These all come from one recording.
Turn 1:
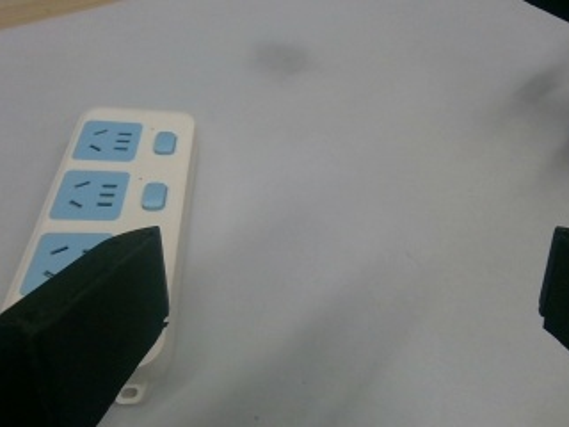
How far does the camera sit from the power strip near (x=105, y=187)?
about 22 cm
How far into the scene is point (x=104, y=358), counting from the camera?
about 7 cm
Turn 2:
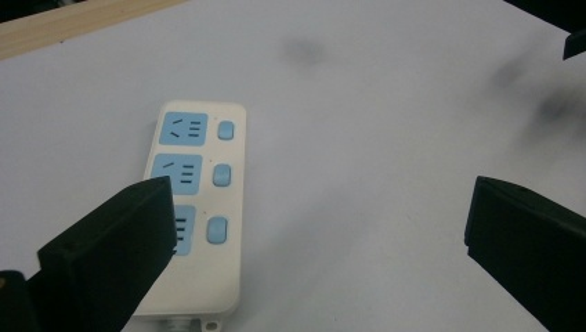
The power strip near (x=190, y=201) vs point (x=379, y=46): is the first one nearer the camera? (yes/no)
yes
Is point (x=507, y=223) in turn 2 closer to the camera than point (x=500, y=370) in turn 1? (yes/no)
yes
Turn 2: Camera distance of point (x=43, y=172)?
about 23 cm
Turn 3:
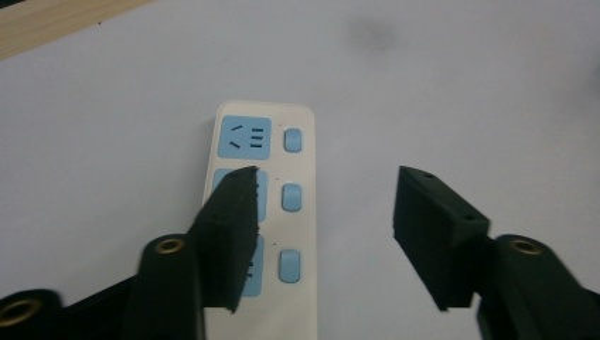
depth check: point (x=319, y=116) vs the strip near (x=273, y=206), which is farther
point (x=319, y=116)
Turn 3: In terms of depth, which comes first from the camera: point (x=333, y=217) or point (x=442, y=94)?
point (x=333, y=217)
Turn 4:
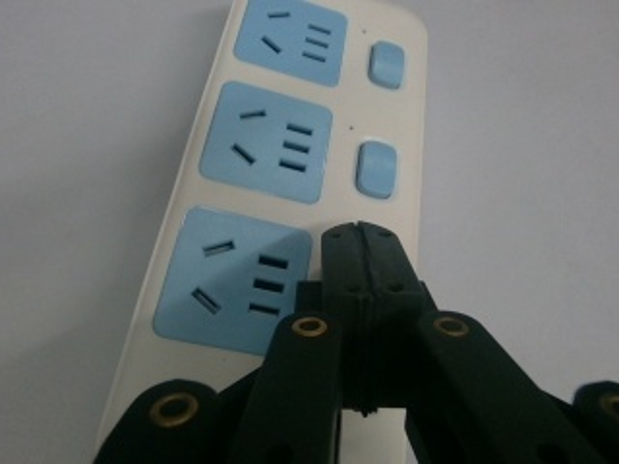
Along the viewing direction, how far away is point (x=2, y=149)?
about 13 cm
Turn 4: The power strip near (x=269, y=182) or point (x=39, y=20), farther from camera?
point (x=39, y=20)
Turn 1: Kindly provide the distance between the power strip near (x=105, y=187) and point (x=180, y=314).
about 8 cm
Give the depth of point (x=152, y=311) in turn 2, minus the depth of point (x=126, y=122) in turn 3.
-7 cm
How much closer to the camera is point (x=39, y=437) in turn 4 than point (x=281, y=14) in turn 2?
29 cm
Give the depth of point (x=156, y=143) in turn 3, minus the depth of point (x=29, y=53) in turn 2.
-6 cm
